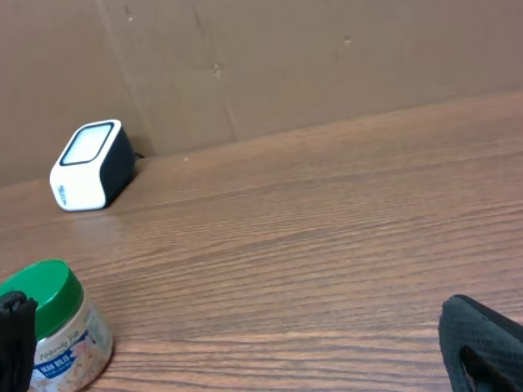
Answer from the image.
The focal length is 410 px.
In the camera picture, the vertical way to aim at the jar is down.
The lateral shift required before the jaws line up with the jar is 127 millimeters left.
In camera coordinates, the jar has a depth of 289 millimeters.
